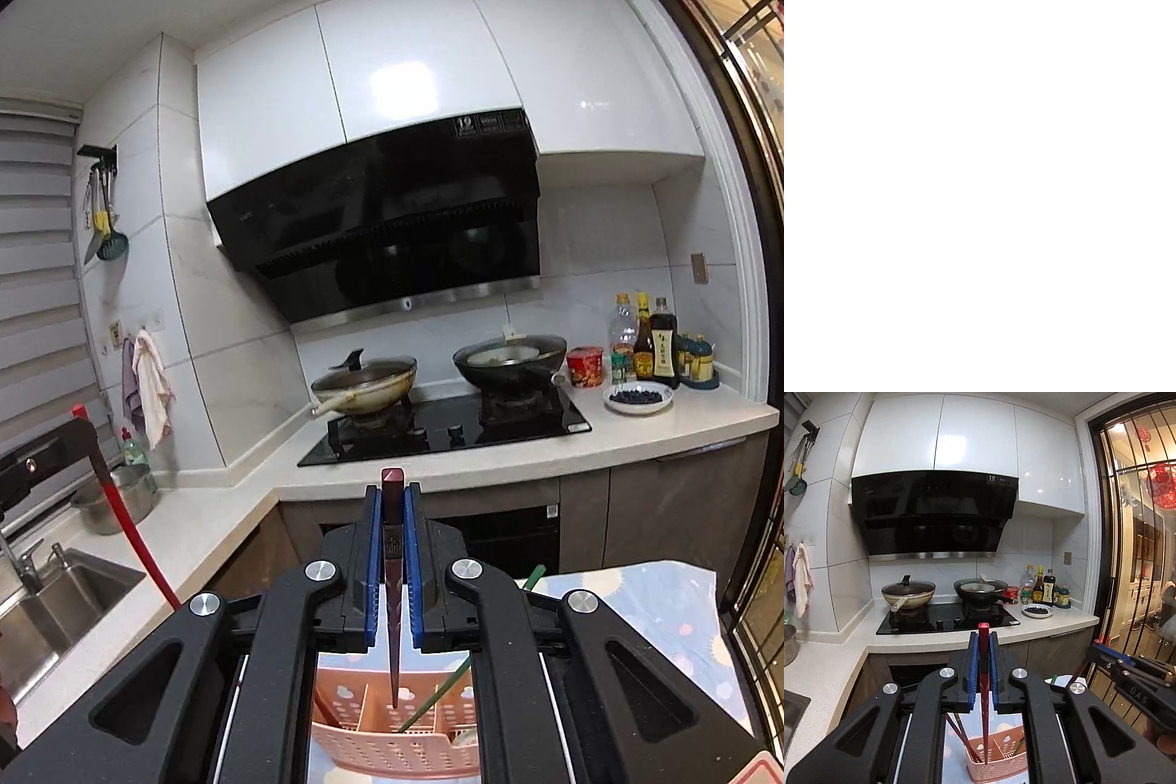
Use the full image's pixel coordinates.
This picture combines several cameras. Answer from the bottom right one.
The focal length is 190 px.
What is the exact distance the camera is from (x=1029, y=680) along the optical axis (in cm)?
7.0

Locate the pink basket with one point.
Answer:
(998, 754)

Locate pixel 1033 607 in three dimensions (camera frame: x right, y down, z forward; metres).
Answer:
(0.349, 0.127, 1.173)

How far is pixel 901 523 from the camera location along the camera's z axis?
97.0cm

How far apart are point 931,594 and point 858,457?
2.990 feet

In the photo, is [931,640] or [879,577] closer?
[931,640]

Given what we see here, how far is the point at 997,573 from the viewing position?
4.622 ft

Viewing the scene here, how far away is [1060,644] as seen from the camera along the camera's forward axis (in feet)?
3.201

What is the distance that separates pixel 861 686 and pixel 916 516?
0.859 metres

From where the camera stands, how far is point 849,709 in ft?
1.322

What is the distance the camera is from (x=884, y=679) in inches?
29.84

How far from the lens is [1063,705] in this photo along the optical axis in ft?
0.195

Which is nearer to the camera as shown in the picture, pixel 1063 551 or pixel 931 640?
pixel 931 640

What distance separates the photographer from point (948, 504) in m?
0.881

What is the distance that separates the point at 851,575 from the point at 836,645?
0.397 metres

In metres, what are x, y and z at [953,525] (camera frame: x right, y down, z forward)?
(-0.166, -0.387, 1.096)

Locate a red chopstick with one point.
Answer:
(984, 697)

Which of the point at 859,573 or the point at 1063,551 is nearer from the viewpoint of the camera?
the point at 859,573

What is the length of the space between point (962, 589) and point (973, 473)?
628 mm
